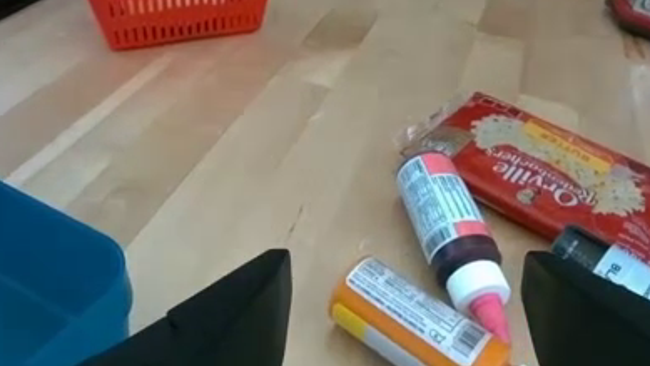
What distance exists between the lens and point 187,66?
43.0cm

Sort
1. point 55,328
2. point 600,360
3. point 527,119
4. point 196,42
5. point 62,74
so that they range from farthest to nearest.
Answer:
point 196,42 > point 62,74 > point 527,119 > point 55,328 > point 600,360

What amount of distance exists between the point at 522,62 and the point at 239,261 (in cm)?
32.3

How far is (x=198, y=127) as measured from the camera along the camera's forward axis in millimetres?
370

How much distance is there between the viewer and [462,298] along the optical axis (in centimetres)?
25.3

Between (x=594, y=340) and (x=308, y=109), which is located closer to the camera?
(x=594, y=340)

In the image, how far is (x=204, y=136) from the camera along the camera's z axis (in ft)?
1.195

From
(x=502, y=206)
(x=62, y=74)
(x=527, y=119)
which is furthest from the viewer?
(x=62, y=74)

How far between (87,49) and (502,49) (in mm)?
355

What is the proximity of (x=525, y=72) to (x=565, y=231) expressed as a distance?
0.743ft

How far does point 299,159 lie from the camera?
352 mm

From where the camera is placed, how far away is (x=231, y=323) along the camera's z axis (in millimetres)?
73

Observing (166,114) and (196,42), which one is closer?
(166,114)

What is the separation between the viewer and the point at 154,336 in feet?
0.230

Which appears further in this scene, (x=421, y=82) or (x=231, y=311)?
(x=421, y=82)

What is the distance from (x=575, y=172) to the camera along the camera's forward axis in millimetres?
333

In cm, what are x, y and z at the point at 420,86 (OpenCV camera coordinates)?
(7.7, -7.8, 43.0)

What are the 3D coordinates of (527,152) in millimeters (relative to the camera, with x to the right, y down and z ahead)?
(130, -19, 341)

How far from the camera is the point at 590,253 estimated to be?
0.261 metres

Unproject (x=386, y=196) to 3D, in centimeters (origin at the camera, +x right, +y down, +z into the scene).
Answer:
(3.8, 0.8, 32.9)

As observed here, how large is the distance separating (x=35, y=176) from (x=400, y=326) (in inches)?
9.13

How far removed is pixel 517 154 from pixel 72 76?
1.056 ft

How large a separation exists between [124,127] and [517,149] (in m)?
0.258
